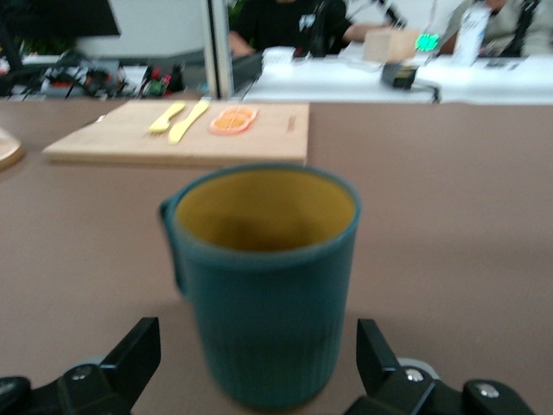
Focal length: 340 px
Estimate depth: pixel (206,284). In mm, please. 123 mm from the camera.
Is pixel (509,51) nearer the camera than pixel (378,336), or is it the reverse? That's pixel (378,336).
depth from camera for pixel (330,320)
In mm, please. Roughly 146 mm from the viewpoint.
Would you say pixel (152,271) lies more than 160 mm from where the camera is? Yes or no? yes
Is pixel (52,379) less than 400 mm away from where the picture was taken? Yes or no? yes
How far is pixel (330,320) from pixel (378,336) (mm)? Roughly 22 mm.
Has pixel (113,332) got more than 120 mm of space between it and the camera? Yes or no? yes
